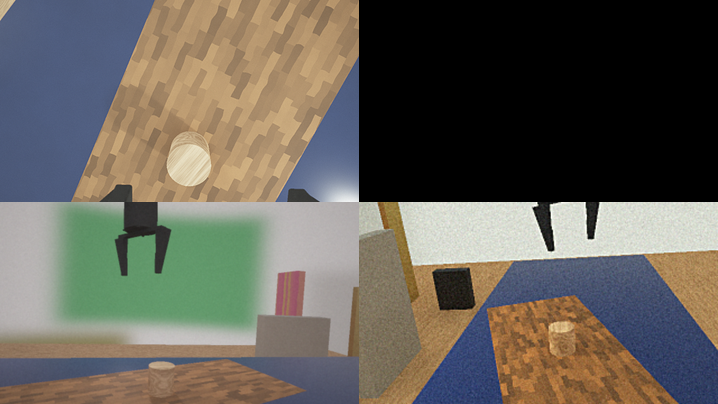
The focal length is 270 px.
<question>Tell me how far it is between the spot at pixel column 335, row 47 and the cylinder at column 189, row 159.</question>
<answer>Looks like 218 millimetres.</answer>
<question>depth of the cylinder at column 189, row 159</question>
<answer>305 millimetres.</answer>
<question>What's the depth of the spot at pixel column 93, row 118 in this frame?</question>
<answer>Somewhere near 357 millimetres.</answer>
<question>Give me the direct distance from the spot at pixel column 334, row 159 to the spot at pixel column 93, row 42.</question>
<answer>Around 338 millimetres.</answer>
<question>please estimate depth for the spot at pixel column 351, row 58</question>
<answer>Around 326 millimetres.</answer>
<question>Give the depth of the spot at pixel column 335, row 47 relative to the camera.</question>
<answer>Close to 325 millimetres.</answer>
